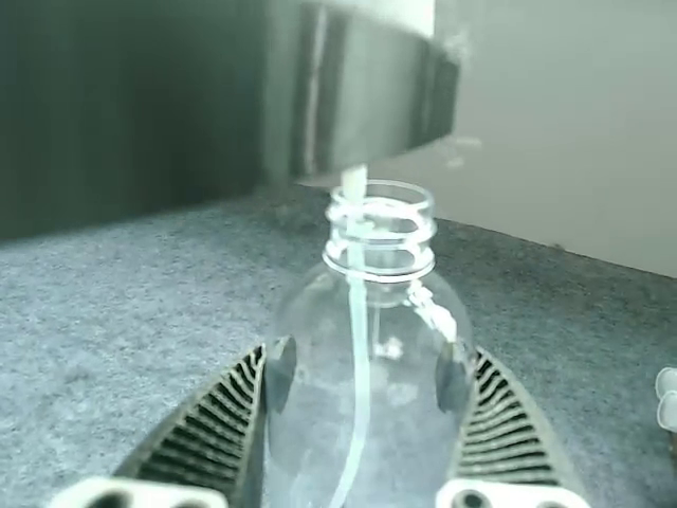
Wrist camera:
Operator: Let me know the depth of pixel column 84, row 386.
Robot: 0.274 meters
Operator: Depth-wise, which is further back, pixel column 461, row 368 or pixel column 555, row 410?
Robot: pixel column 555, row 410
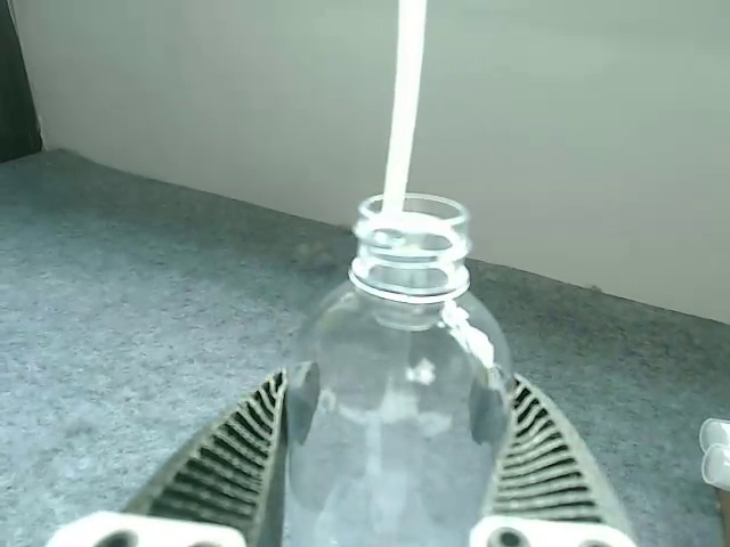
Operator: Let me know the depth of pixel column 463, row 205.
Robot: 0.483 meters
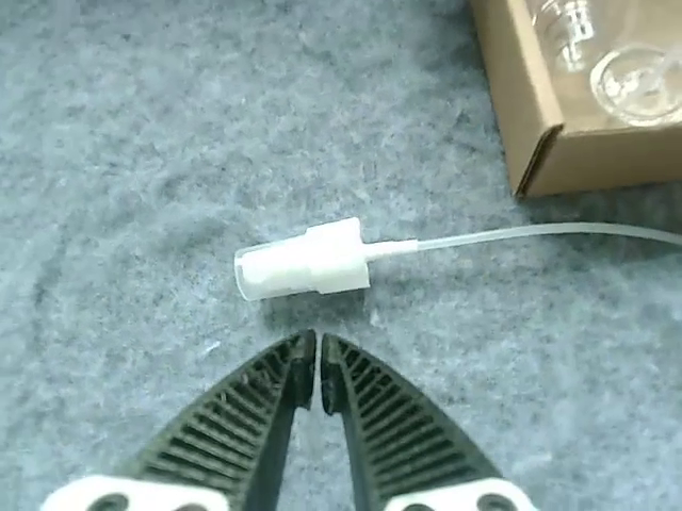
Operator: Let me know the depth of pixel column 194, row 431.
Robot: 0.091 meters
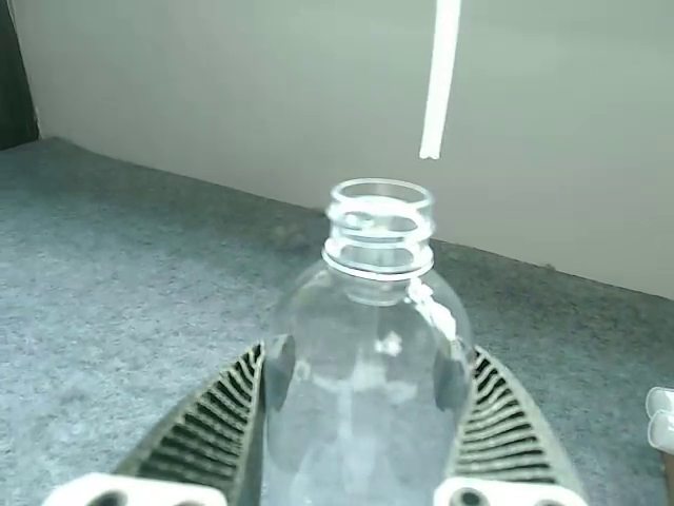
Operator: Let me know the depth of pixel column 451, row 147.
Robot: 0.454 meters
